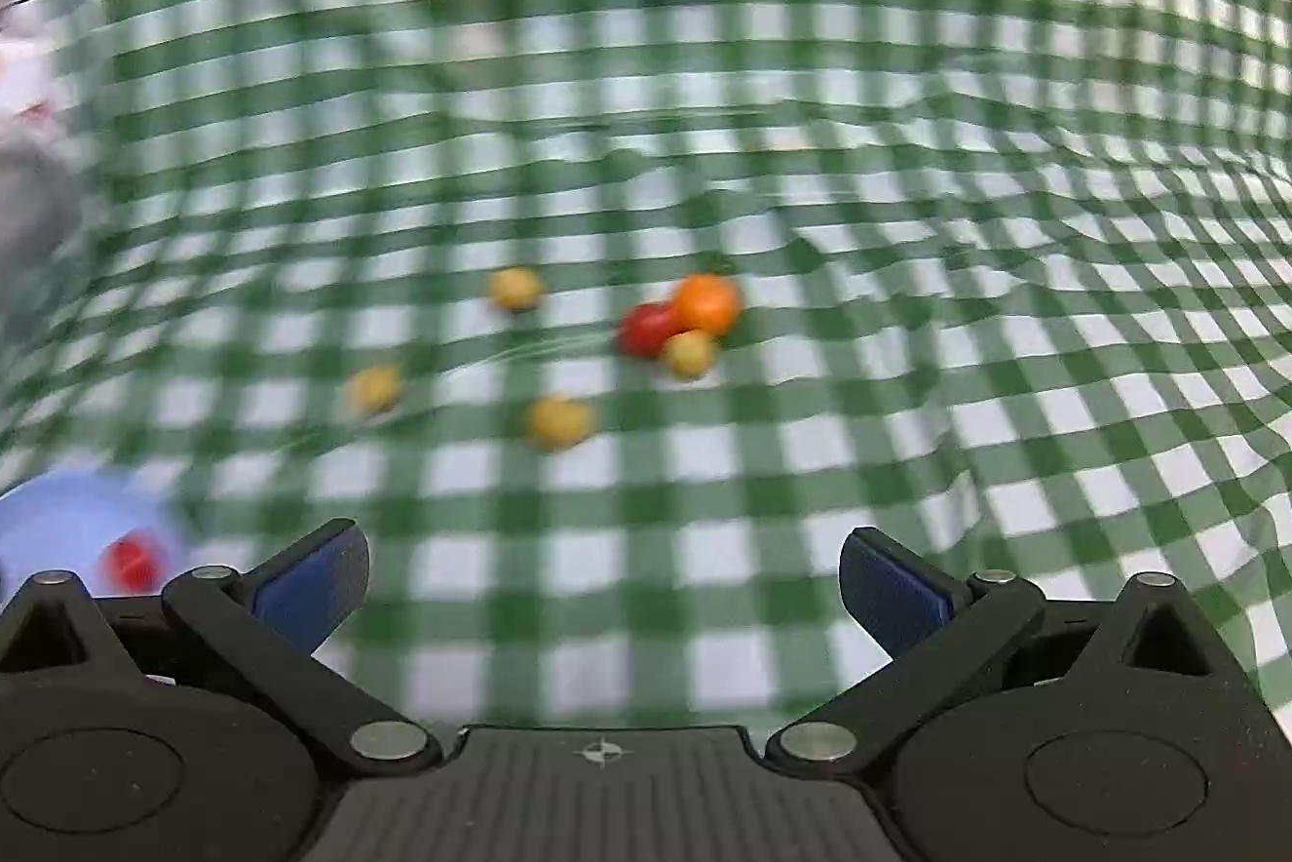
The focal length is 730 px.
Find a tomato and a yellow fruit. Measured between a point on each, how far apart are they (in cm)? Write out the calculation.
Tomato: at (705, 300), depth ≈ 40.5 cm
Yellow fruit: at (559, 424), depth ≈ 35.9 cm
Difference across the image ≈ 10.2 cm
Depth difference = 40.5 − 35.9 = 4.6 cm
Distance = √(difference across the image² + depth difference²) = √(10.2² + 4.6²) = 11.2 cm
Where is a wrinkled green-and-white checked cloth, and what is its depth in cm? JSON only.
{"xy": [932, 23], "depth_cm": 54.6}
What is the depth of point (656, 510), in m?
0.336
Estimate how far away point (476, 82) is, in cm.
56.5
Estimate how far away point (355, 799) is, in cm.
4.8
